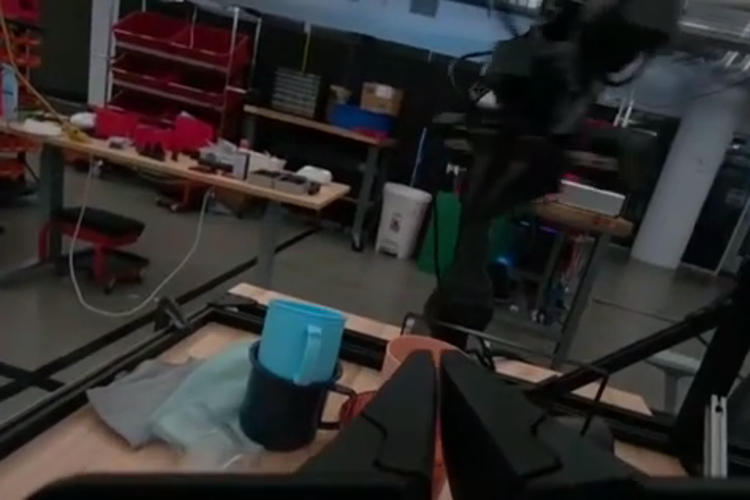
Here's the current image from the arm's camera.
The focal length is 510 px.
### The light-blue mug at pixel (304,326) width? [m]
around 0.082 metres

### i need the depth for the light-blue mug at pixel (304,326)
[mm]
around 512 millimetres

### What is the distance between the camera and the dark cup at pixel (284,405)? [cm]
around 52.7 centimetres

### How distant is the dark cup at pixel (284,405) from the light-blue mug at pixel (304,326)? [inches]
around 3.4 inches

